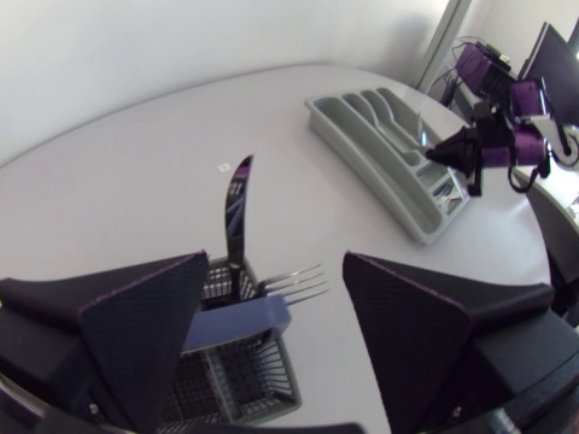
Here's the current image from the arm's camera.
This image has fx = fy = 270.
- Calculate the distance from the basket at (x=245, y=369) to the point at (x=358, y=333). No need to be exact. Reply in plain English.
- distance from the basket at (x=245, y=369) to the point at (x=358, y=333) is roughly 6 inches
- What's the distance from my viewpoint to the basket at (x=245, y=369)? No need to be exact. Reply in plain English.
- The camera is separated from the basket at (x=245, y=369) by 11 inches.
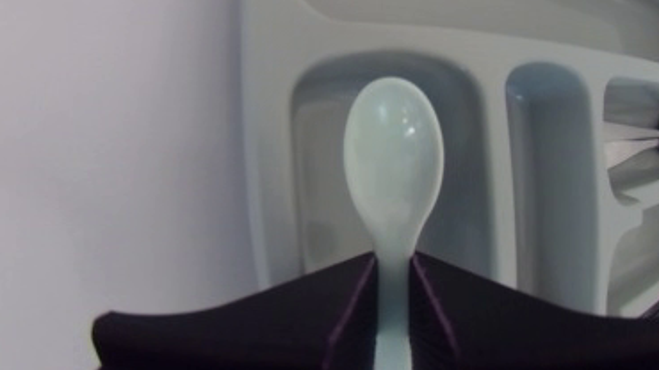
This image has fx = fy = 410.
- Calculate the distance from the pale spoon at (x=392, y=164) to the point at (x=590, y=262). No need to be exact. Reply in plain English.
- distance from the pale spoon at (x=392, y=164) to the point at (x=590, y=262) is roughly 4 inches
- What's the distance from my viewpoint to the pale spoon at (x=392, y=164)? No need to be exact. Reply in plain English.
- The camera is separated from the pale spoon at (x=392, y=164) by 4 inches.
